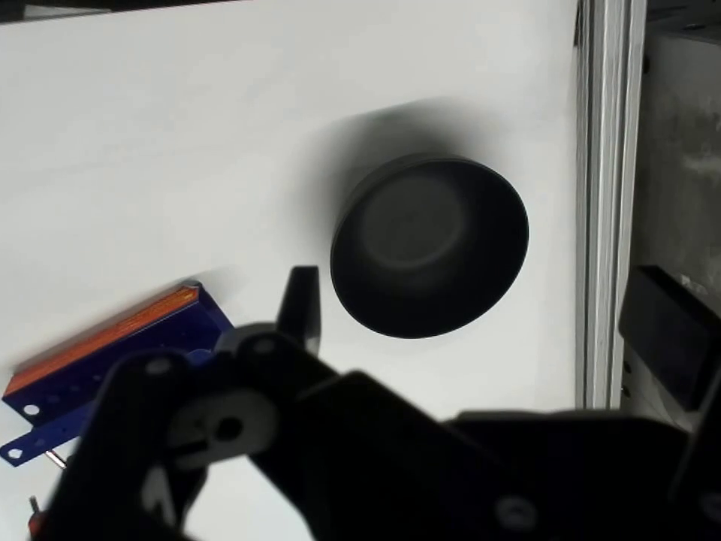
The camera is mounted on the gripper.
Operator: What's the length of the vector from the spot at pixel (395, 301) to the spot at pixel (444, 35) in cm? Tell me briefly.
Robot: It's about 21.9cm.
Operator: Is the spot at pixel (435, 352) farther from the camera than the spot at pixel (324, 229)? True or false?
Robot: True
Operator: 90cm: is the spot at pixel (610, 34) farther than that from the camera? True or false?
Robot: False
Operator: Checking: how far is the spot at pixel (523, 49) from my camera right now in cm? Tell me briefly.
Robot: Maybe 42.6cm.
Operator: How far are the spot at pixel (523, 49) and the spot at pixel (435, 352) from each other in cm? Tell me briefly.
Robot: The distance is about 29.3cm.
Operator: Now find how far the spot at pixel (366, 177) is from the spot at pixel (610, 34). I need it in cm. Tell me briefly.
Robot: Estimated: 21.3cm.
